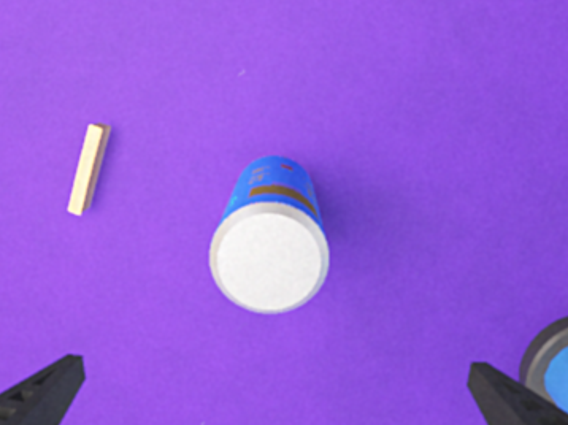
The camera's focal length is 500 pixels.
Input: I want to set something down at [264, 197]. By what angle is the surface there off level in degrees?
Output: 89°
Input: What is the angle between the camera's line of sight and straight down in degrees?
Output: 16°
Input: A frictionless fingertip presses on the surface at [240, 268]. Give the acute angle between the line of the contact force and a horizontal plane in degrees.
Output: 90°
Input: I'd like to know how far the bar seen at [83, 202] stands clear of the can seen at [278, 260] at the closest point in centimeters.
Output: 9.7 cm
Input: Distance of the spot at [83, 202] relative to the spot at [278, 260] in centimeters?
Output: 17.9 cm
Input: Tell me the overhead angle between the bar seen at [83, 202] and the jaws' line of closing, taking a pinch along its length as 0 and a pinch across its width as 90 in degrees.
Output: 71°
